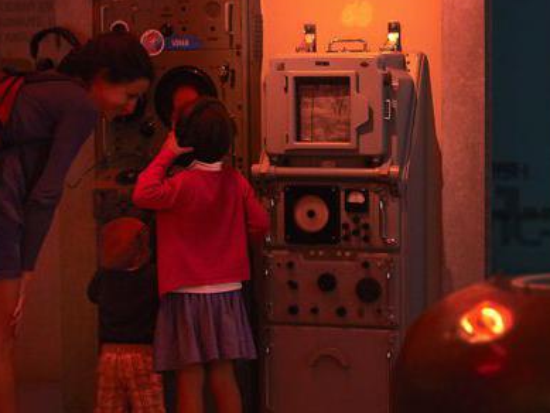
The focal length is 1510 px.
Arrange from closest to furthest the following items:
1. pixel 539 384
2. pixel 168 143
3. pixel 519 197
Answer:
pixel 539 384
pixel 168 143
pixel 519 197

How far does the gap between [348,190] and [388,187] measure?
6.2 inches

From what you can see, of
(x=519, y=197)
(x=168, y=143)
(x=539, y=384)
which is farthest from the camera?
(x=519, y=197)

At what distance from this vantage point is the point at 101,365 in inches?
240

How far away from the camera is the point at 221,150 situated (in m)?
5.74

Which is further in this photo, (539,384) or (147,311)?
(147,311)

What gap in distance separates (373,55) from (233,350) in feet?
4.13

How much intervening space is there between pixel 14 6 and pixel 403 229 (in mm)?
3043

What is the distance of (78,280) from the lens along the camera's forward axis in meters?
6.60

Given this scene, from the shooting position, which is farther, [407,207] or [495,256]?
[495,256]

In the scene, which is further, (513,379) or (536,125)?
(536,125)

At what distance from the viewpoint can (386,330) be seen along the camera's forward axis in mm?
5971

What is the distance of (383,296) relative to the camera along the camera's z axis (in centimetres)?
595

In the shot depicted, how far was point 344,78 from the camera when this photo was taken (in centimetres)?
586

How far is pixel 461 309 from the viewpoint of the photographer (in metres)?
3.33

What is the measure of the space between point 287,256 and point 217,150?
590mm

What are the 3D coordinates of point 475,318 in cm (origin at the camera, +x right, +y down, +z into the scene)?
(43, 24, 326)

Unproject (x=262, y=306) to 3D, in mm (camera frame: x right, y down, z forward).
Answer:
(-52, 405, 6130)

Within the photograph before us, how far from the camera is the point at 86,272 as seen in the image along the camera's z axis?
659 cm

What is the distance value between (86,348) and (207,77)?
52.4 inches

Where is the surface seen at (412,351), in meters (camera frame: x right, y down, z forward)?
(0.31, 0.32, 3.38)

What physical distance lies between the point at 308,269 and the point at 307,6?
1.14m

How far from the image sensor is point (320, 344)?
6.04 metres
